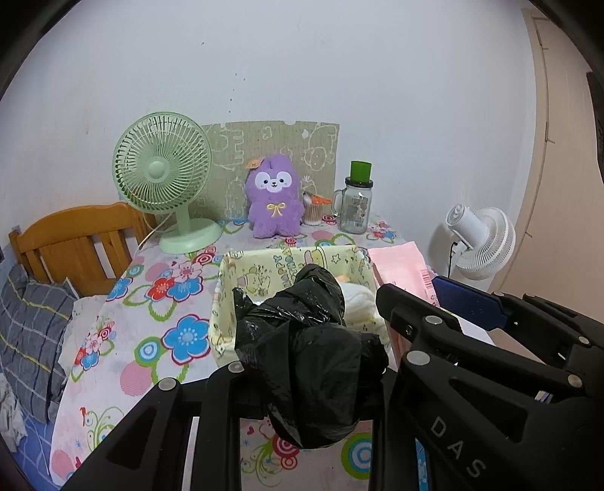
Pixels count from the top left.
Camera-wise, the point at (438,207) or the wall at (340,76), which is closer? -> The wall at (340,76)
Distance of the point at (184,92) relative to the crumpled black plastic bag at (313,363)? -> 691 mm
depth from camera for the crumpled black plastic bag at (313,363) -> 61 mm
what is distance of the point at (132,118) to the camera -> 423 mm
